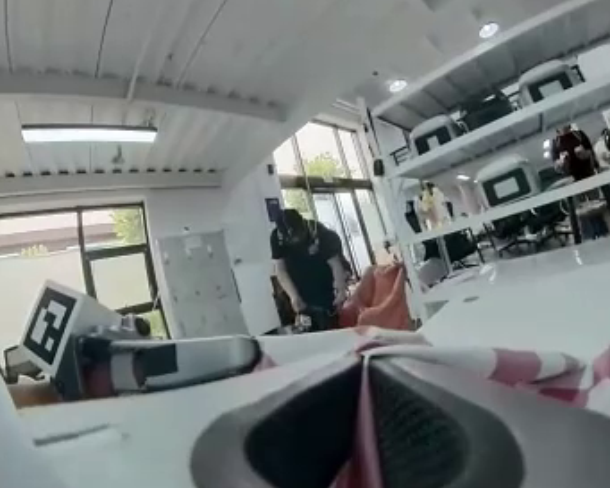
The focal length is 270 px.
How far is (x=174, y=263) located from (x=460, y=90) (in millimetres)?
3751

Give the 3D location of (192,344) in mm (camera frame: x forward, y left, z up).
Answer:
(183, 79, -69)

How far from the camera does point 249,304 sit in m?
4.387

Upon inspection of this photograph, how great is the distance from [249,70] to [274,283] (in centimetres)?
329.0

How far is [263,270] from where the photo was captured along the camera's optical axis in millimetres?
4683

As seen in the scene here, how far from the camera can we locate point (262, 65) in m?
2.352

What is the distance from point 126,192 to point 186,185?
0.953 metres

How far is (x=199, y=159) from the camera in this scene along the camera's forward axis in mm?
4058

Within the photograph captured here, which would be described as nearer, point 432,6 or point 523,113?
point 523,113

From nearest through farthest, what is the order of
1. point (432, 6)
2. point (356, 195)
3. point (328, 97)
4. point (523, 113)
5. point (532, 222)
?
point (523, 113), point (432, 6), point (328, 97), point (532, 222), point (356, 195)

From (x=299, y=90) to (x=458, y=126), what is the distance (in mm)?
2077

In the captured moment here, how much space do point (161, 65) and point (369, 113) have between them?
6.239ft

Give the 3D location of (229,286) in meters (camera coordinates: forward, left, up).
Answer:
(3.965, 1.095, -0.622)

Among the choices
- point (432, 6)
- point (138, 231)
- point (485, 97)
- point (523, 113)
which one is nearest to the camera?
point (523, 113)

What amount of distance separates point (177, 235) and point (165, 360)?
3909 mm

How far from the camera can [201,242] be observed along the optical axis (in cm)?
388.4

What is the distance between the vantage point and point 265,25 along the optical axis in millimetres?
1864

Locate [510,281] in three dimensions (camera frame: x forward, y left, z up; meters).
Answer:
(1.132, -1.044, -0.216)

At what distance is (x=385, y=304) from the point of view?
78.31 inches

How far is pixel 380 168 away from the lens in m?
1.586

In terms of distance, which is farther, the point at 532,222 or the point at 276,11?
the point at 532,222

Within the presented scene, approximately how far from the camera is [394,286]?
2.085m

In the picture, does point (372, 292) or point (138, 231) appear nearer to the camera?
point (372, 292)
